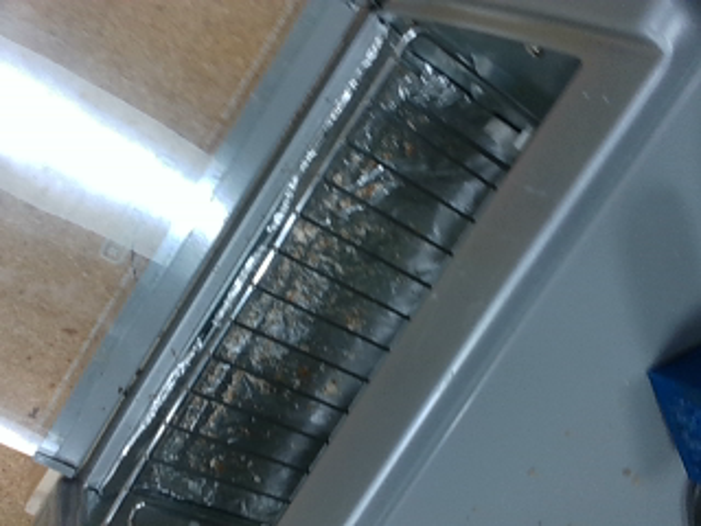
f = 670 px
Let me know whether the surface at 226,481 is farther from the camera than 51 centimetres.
No

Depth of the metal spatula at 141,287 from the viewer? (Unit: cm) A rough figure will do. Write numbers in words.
No metal spatula in this image

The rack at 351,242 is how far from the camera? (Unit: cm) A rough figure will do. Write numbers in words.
Thirty-six centimetres

